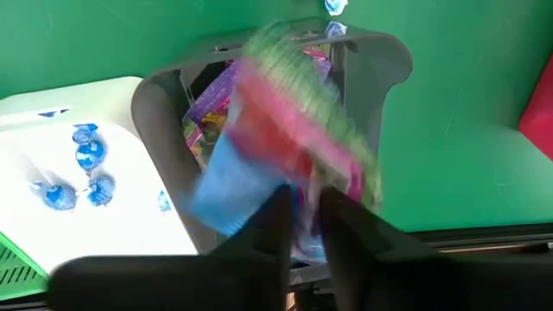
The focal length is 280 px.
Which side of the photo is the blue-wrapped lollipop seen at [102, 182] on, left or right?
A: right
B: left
B: left
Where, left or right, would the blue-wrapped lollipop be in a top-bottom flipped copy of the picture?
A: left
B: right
A: left
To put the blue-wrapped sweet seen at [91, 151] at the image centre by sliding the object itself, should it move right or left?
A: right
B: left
A: right
